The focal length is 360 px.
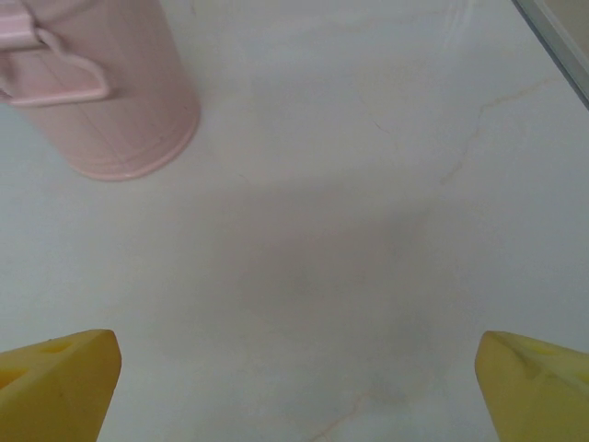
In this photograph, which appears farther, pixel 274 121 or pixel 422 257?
pixel 274 121

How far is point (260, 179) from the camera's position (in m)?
0.212

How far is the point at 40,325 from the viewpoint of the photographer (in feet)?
0.586

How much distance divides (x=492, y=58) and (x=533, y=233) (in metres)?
0.134

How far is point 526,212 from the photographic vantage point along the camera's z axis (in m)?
0.197

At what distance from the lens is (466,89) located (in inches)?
9.37

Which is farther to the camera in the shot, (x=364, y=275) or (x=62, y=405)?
(x=364, y=275)

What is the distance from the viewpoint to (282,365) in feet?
0.549

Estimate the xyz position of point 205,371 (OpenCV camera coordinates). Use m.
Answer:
(-0.040, 0.070, 0.167)

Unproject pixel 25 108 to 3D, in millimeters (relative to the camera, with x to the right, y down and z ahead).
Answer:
(-122, -51, 163)

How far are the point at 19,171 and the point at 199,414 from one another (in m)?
0.181

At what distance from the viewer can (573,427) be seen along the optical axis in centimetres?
6.4

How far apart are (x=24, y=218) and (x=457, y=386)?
244mm

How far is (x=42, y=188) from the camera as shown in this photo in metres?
0.214

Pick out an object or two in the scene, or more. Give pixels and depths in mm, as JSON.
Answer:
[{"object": "pink mug", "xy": [102, 84], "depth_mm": 150}]

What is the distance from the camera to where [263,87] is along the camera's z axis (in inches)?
9.59

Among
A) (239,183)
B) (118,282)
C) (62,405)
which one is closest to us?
(62,405)

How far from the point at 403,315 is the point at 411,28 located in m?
0.212
